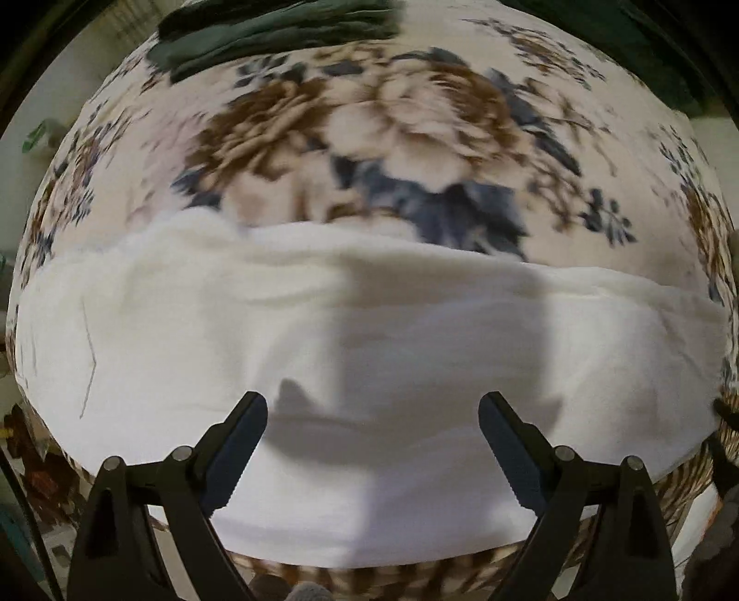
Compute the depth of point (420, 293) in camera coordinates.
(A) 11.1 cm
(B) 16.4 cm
(B)

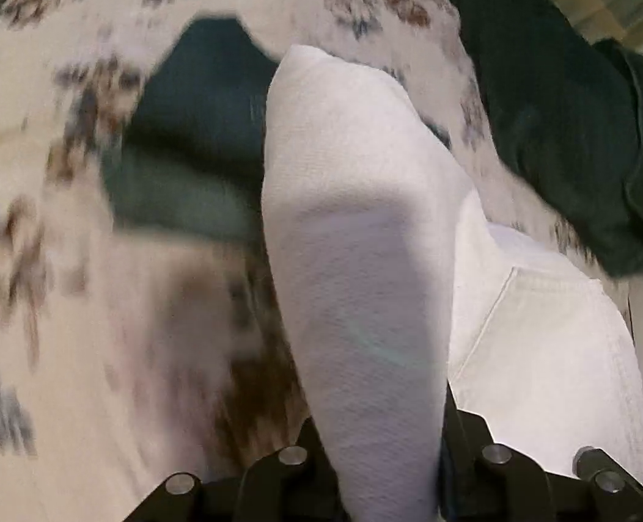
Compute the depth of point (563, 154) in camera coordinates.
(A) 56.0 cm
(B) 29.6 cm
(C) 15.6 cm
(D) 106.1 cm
(A)

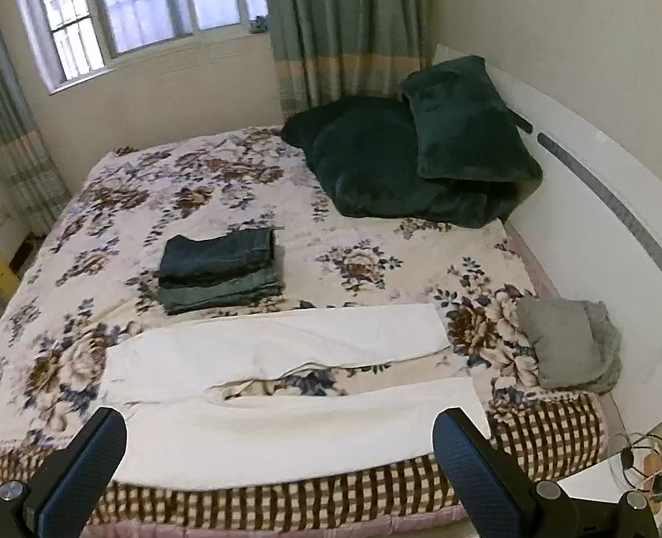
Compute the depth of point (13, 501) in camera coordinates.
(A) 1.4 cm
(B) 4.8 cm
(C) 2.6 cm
(B)

